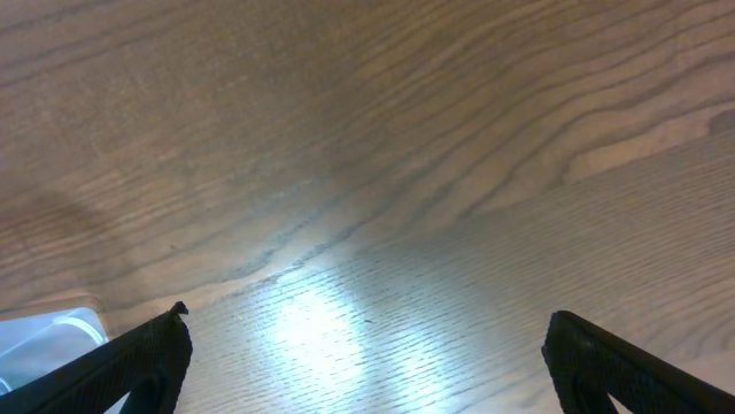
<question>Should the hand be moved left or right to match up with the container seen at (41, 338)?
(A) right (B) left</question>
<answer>B</answer>
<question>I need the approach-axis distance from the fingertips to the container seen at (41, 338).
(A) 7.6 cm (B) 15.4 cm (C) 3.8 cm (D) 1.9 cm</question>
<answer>B</answer>
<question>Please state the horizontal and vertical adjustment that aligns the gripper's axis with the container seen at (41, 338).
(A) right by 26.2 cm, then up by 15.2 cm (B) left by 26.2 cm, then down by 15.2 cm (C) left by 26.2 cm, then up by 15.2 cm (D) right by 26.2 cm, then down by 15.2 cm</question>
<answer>B</answer>
